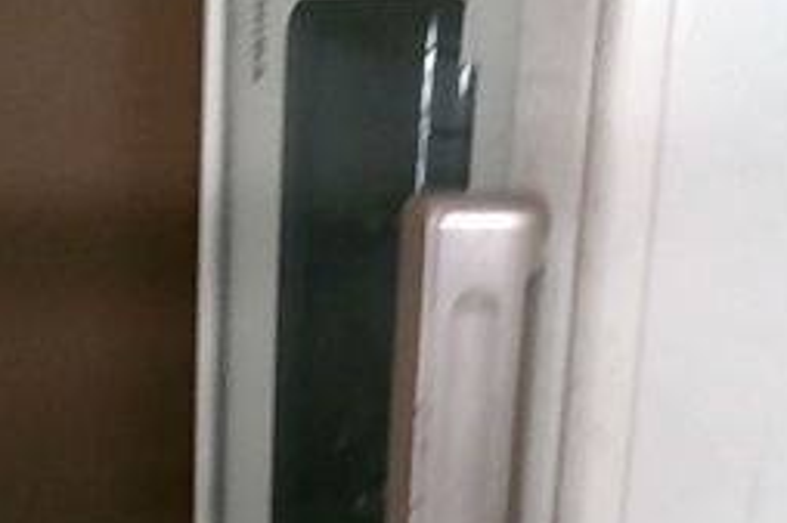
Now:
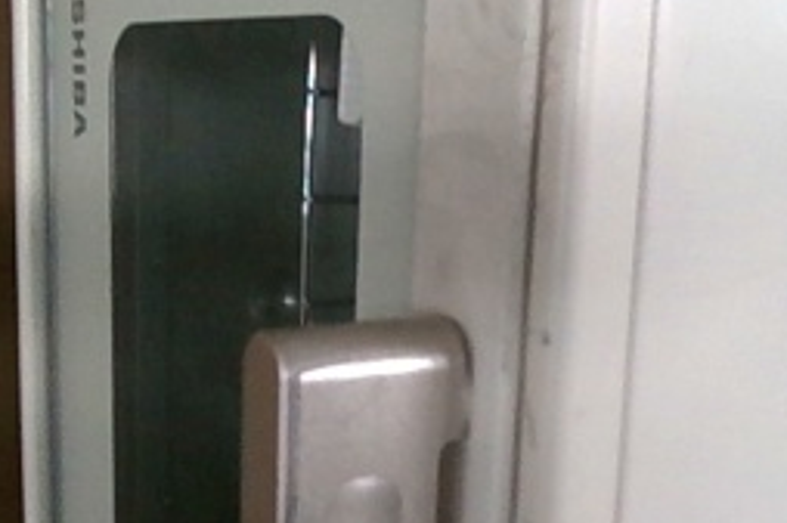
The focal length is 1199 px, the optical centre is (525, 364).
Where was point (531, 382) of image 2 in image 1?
[586, 235]
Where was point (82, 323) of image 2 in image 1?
[251, 223]
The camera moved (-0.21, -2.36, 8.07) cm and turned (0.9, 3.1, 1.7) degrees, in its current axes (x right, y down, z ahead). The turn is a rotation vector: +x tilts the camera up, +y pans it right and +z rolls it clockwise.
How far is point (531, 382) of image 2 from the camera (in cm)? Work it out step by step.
Match in image 1: (586, 235)
Lens distortion: small
Without the rotation = (586, 235) rotated by (-0.9, -3.1, -1.7) degrees = (517, 253)
Disparity in y = 253 - 382 = -129 px
Pixels from centre = 253 - 364 = -111 px
Depth = (focal length * move down - pixels from centre * move ahead) / disparity = (1199 * (-2.36) - (-111) * 8.07) / (-129) = (-2829.64 - (-895.77)) / (-129) = -1933.87 / (-129) = 15.0 cm
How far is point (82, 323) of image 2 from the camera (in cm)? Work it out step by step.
Match in image 1: (251, 223)
Lens distortion: small
Without the rotation = (251, 223) rotated by (-0.9, -3.1, -1.7) degrees = (178, 249)
Disparity in x = 178 - 82 = 96 px
Pixels from centre = 178 - 525 = -347 px
Depth = (focal length * move right - pixels from centre * move ahead) / disparity = (1199 * (-0.21) - (-347) * 8.07) / 96 = (-251.79 - (-2800.29)) / 96 = 2548.5 / 96 = 26.5 cm
